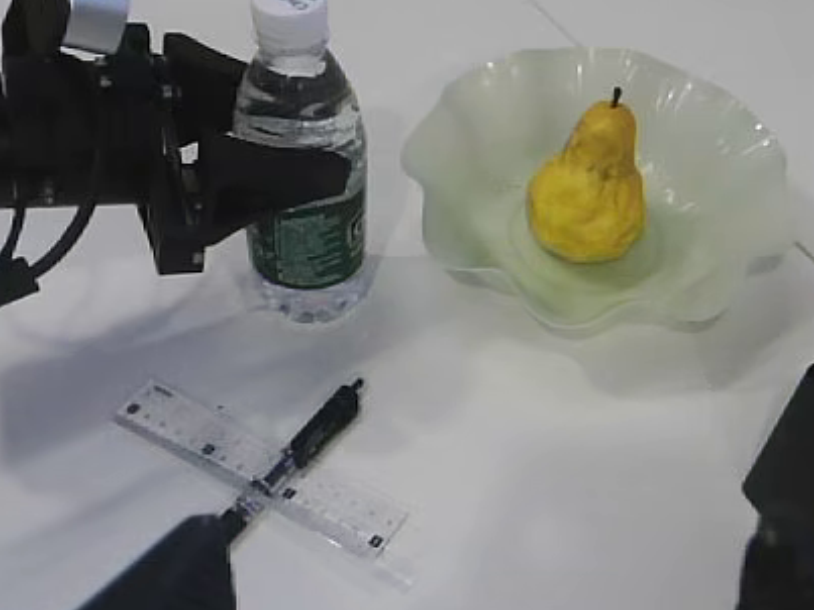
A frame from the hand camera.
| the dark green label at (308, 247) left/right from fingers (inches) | 3.1 to the left |
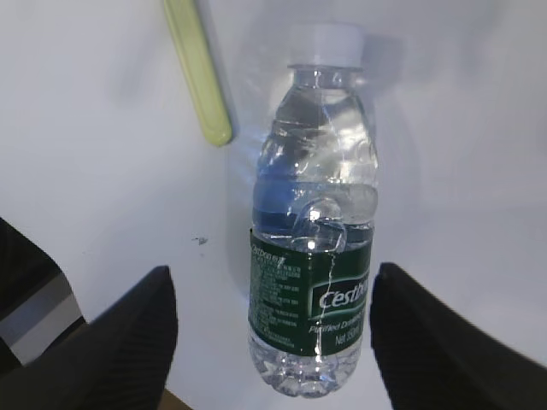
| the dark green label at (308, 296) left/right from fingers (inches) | 0.7 to the right |
